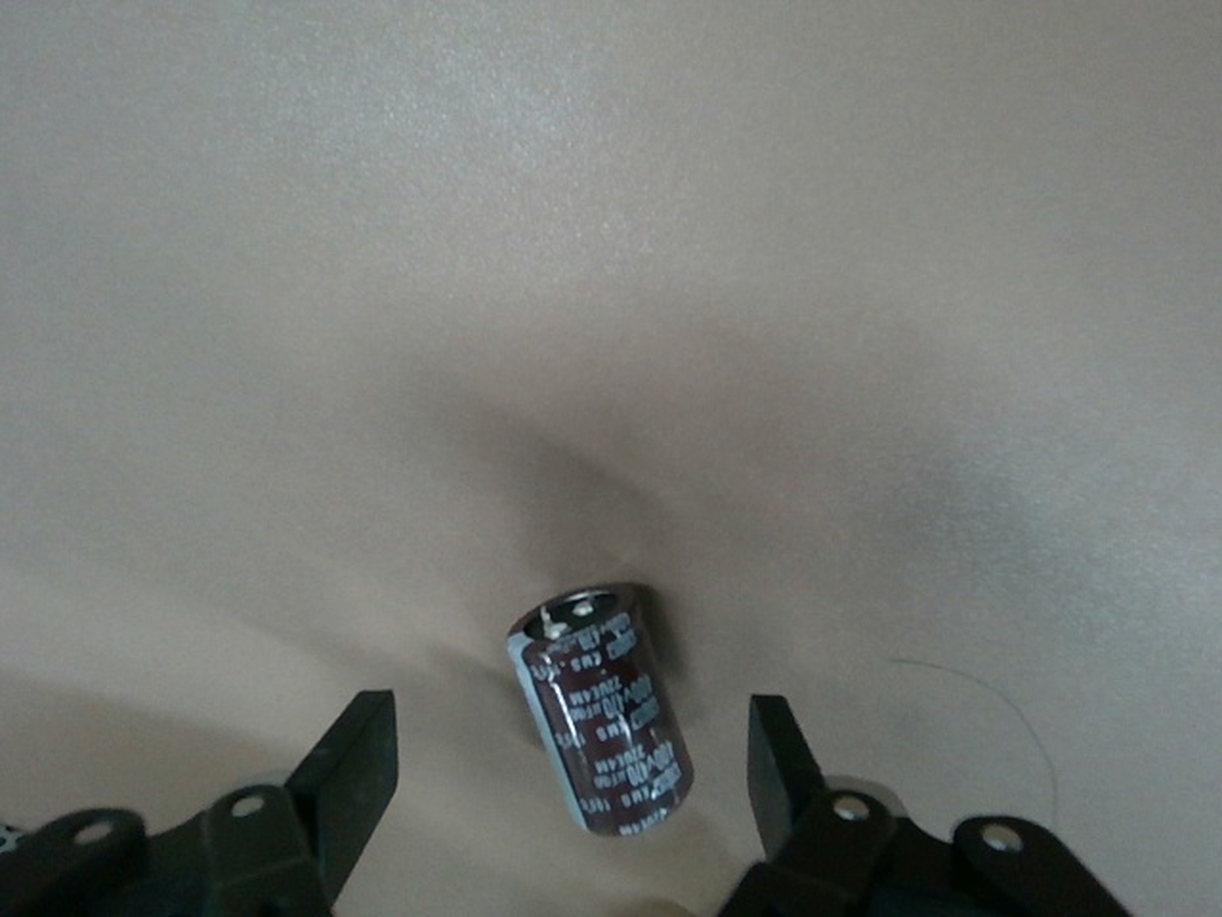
the electrolytic capacitor grip opening ... 0.028 m
the electrolytic capacitor range from camera ... 0.152 m
the electrolytic capacitor longest visible dimension ... 0.052 m
